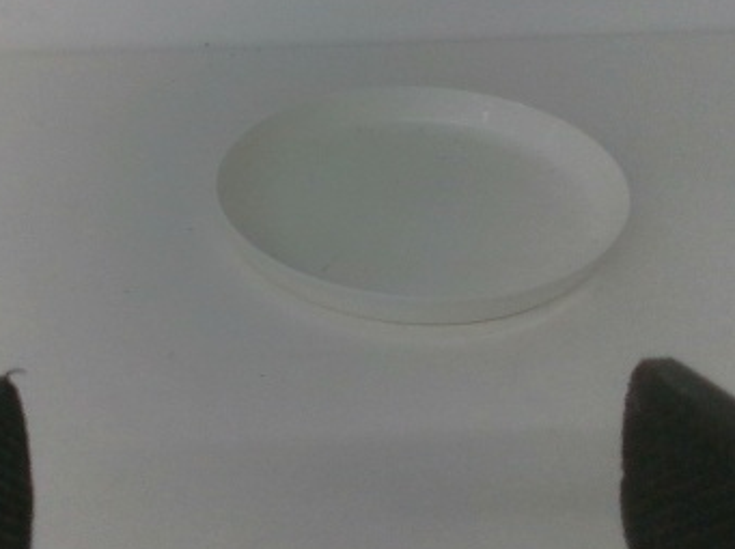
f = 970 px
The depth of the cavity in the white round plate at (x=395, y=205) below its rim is 0.017 m.
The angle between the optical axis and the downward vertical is 54 deg.
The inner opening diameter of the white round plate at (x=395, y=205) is 0.173 m.
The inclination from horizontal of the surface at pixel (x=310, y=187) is 1 deg.
